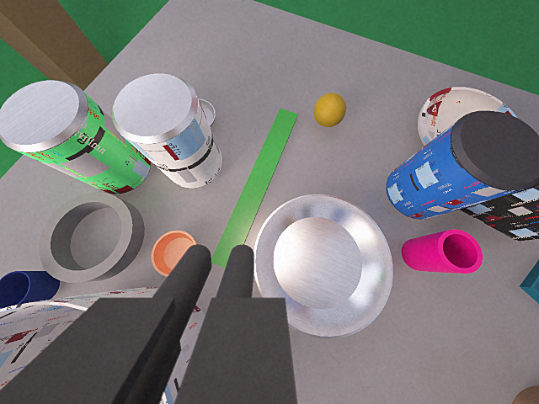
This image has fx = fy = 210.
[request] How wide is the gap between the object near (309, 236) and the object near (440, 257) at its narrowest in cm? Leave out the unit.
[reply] 2.8
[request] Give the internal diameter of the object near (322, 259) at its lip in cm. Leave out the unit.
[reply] 14.1
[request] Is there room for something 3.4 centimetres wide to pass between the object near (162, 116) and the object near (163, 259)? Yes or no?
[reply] Yes
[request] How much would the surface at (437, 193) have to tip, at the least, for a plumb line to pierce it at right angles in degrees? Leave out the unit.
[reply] 90
